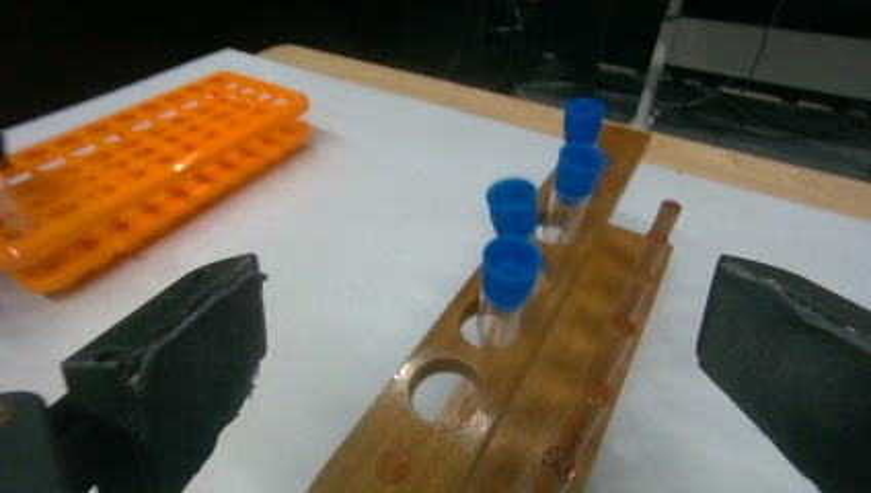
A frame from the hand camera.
i need the depth for the blue-capped tube near <512, 255>
(in centimeters) Round it. Tell me briefly.
Answer:
Estimated at 13 centimeters.
Am I right that the blue-capped tube near <512, 255> is wider than 2.8 centimeters? Return a boolean.
Answer:
false
